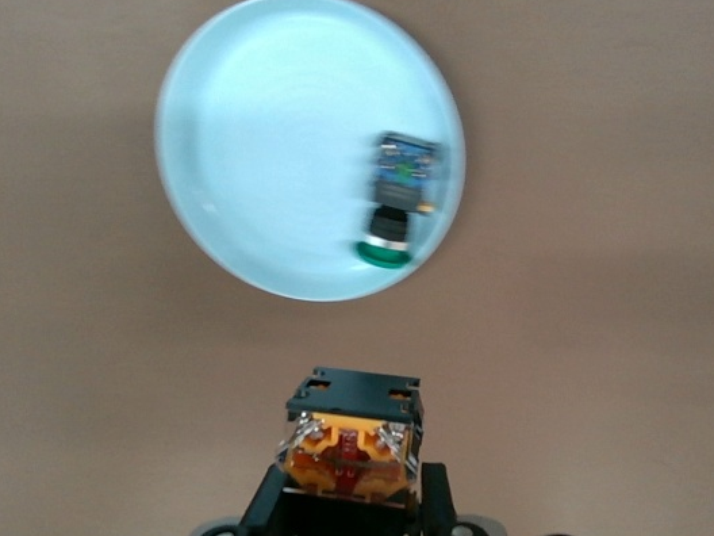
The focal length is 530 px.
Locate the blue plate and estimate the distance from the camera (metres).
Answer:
(264,141), 0.340 metres

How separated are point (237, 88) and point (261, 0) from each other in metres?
0.055

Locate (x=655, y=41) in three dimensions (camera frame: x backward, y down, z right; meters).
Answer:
(-0.287, -0.127, 0.167)

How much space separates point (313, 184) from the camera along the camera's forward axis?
346 millimetres

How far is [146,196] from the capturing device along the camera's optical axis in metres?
0.372

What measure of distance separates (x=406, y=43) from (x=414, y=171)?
0.069 m

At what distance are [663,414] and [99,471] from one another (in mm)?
490

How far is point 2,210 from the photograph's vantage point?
39.3cm

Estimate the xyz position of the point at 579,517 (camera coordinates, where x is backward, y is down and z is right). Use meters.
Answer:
(-0.430, 0.216, 0.193)

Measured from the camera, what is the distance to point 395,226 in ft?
1.052

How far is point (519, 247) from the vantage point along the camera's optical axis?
34.5 centimetres

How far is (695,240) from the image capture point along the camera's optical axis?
325 millimetres

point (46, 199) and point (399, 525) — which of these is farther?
point (46, 199)

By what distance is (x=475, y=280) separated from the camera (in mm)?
359

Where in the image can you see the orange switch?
(349, 452)

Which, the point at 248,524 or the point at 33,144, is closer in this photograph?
the point at 248,524

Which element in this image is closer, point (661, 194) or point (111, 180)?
point (661, 194)

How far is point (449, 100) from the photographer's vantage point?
0.316 m

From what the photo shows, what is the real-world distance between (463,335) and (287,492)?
25.5 centimetres
